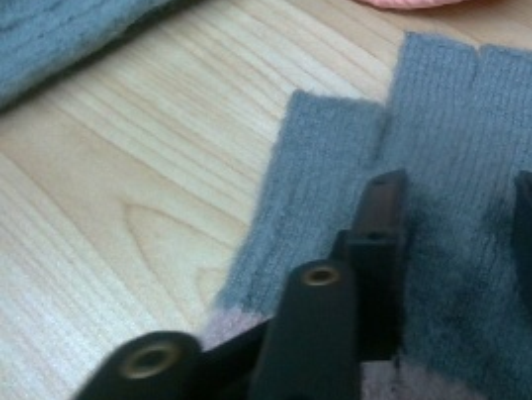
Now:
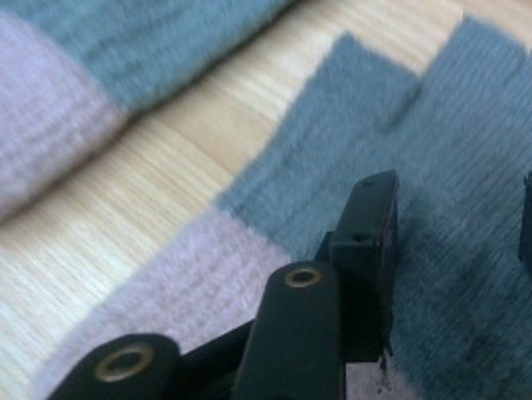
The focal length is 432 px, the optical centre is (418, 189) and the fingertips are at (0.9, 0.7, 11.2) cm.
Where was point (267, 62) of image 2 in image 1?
[114, 79]
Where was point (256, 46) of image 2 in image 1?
[103, 63]
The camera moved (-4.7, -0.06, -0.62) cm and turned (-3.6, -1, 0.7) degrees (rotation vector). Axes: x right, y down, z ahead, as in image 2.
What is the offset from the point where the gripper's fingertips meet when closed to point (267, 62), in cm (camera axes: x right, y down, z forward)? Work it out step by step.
Match in image 1: (114, 79)
Lens distortion: small
With the camera's turn undone = (114, 79) rotated by (3.6, 1, -0.7) degrees = (118, 55)
Disparity in x = 118 − 267 = -149 px
Pixels from centre = 118 − 418 = -300 px
Depth = (focal length × move right − pixels from centre × move ahead) ÷ disparity = (432 × (-4.7) − (-300) × (-0.62)) ÷ (-149) = (-2030.4 − 186) ÷ (-149) = -2216.4 ÷ (-149) = 14.9 cm
Right of the camera = (x − centre x) × depth ÷ focal length = (267 − 418) × 14.9 ÷ 432 = -5.2 cm
Down from the camera = (y − centre y) × depth ÷ focal length = (62 − 189) × 14.9 ÷ 432 = -4.4 cm
From the fingertips = (right, down, depth) − fingertips = (-5.2, -4.4, 14.9) − (0.9, 0.7, 11.2) = (-6.1, -5.1, 3.7) cm
Between the fingers? no
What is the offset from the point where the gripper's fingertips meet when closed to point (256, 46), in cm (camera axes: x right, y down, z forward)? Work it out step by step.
Match in image 1: (103, 63)
Lens distortion: small
With the camera's turn undone = (103, 63) rotated by (3.6, 1, -0.7) degrees = (107, 39)
Disparity in x = 107 − 256 = -149 px
Pixels from centre = 107 − 418 = -311 px
Depth = (focal length × move right − pixels from centre × move ahead) ÷ disparity = (432 × (-4.7) − (-311) × (-0.62)) ÷ (-149) = (-2030.4 − 192.82) ÷ (-149) = -2223.22 ÷ (-149) = 14.9 cm
Right of the camera = (x − centre x) × depth ÷ focal length = (256 − 418) × 14.9 ÷ 432 = -5.6 cm
Down from the camera = (y − centre y) × depth ÷ focal length = (46 − 189) × 14.9 ÷ 432 = -4.9 cm
From the fingertips = (right, down, depth) − fingertips = (-5.6, -4.9, 14.9) − (0.9, 0.7, 11.2) = (-6.5, -5.6, 3.7) cm
Between the fingers? no
